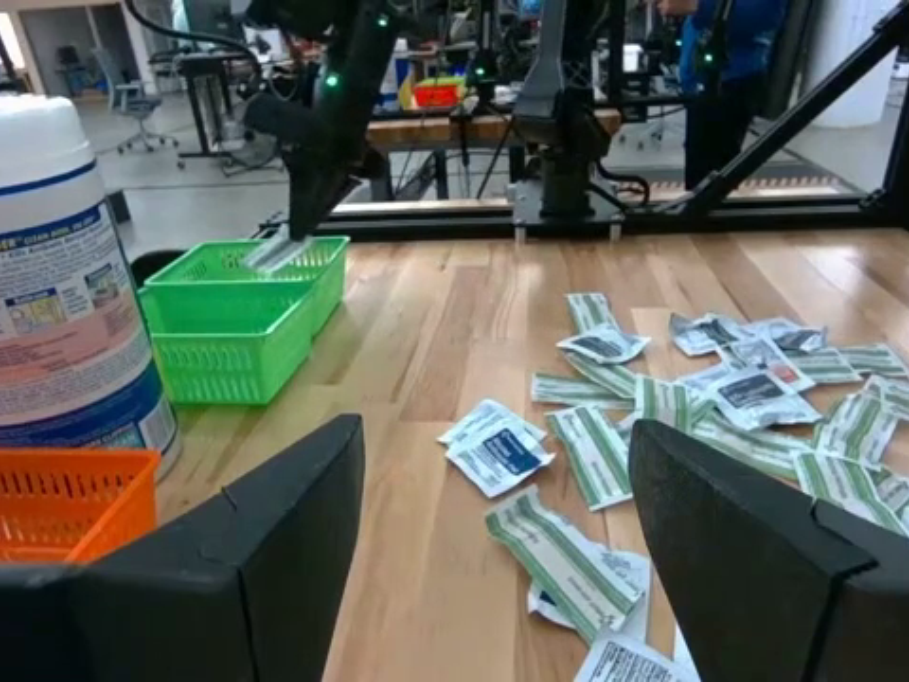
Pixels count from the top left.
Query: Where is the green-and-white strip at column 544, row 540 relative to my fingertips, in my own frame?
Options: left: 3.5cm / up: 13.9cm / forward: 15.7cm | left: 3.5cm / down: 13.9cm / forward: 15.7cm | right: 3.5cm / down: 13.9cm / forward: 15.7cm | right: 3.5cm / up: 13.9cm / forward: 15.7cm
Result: right: 3.5cm / down: 13.9cm / forward: 15.7cm
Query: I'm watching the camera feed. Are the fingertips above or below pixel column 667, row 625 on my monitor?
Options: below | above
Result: above
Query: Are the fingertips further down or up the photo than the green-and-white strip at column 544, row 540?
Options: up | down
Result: up
